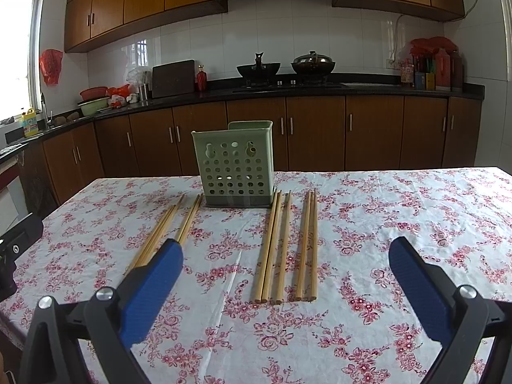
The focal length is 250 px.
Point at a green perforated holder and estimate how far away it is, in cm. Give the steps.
Position in the image: (235, 163)
Endpoints: (197, 166), (273, 164)
Apparent span = sqrt((273 - 197)^2 + (166 - 164)^2) = 76 px
Physical span ≈ 13.1 cm
Distance = focal length * physical span / apparent span = 250 * 13.1 / 76 = 43.1 cm
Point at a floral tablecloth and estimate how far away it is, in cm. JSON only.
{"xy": [430, 224], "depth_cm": 35.0}
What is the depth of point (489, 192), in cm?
43.0
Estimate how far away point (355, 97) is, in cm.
147.6
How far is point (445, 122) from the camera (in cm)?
151.3
